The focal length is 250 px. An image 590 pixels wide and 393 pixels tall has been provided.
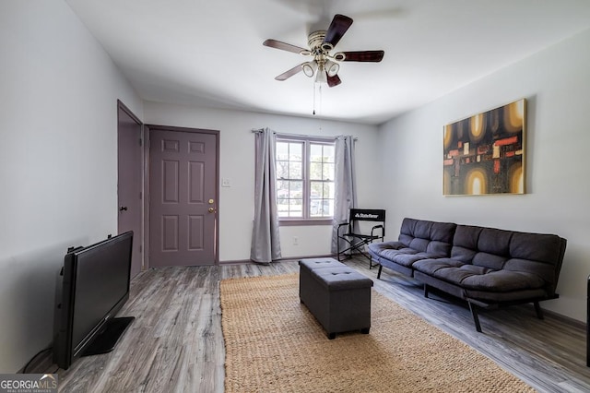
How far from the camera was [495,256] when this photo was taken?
8.43ft

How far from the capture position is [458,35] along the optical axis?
2203mm

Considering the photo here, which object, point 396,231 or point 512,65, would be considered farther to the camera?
point 396,231

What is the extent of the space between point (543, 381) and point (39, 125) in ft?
11.5

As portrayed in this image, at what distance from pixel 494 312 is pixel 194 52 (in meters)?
3.94

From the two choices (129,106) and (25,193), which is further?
(129,106)

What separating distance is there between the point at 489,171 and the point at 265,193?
305cm

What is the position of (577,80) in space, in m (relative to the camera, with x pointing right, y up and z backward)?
(2.49, 1.02, -2.21)

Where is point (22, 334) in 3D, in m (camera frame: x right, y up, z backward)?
(-1.63, -0.82, -1.49)

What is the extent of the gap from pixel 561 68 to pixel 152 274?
520 centimetres

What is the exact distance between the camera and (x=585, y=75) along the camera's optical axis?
215 cm

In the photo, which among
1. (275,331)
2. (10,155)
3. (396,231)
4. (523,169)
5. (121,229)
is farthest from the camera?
(396,231)

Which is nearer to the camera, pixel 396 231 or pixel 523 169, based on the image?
pixel 523 169

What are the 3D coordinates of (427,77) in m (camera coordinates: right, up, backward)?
(1.60, 1.43, -3.01)

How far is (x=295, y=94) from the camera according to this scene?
3520 millimetres

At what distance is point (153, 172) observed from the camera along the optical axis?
3.83m

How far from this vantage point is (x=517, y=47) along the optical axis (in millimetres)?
2391

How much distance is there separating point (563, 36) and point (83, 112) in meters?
4.24

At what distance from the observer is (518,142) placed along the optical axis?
8.61 feet

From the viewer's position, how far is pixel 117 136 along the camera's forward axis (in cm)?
281

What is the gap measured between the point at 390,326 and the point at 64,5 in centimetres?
358

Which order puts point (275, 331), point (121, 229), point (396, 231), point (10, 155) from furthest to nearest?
point (396, 231) > point (121, 229) > point (275, 331) > point (10, 155)

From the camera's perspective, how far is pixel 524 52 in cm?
247
